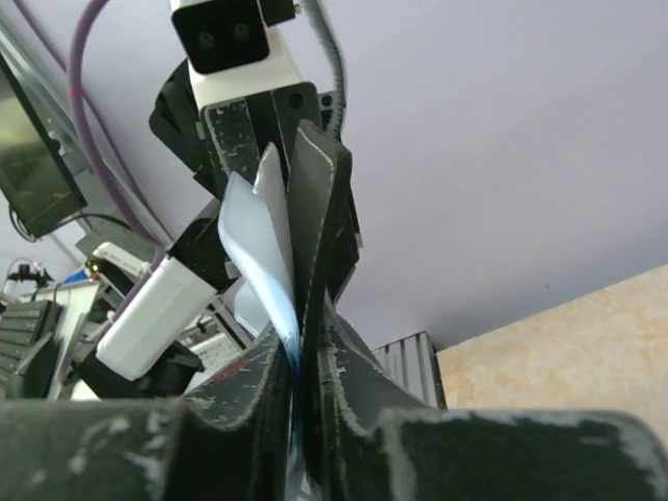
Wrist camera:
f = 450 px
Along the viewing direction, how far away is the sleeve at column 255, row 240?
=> 13.2 centimeters
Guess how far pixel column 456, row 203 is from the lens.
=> 68.4 centimeters
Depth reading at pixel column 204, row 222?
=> 34.3 centimeters
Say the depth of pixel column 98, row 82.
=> 63.6 centimeters
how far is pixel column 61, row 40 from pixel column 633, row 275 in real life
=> 91.5 centimeters
